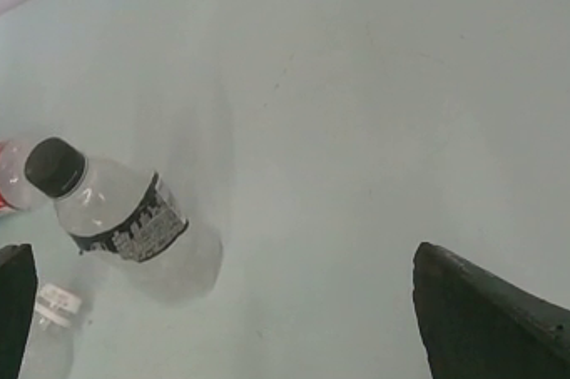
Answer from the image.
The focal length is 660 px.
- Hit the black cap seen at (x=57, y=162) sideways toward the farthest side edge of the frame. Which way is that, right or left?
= right
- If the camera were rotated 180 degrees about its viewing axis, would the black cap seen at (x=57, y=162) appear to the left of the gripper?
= no
